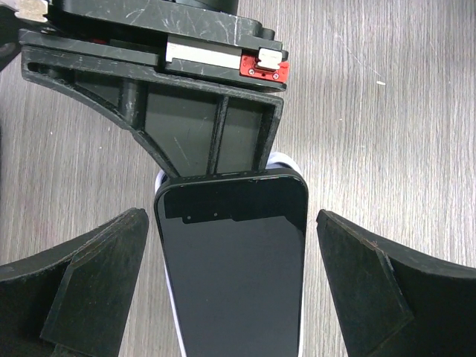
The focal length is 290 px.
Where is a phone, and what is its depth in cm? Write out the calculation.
Pixel: (232, 230)
Edges: (165, 262), (303, 262)
Apparent span = 303 − 165 = 138 px
Real span ≈ 6.8 cm
Distance from the camera = focal length × real span / apparent span = 290 × 6.8 / 138 = 14.3 cm
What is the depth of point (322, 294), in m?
0.28
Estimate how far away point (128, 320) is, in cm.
28.7
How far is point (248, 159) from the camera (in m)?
0.14
